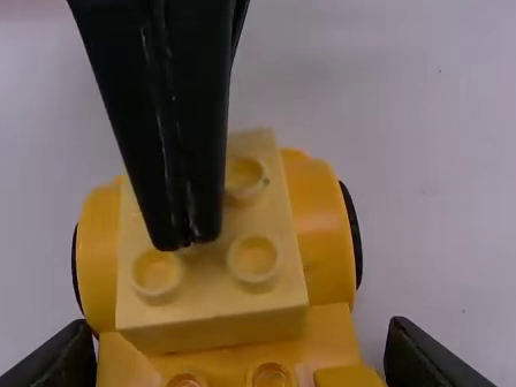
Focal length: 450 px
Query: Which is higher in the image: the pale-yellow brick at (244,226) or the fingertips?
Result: The pale-yellow brick at (244,226).
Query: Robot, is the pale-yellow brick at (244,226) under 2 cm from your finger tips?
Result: No.
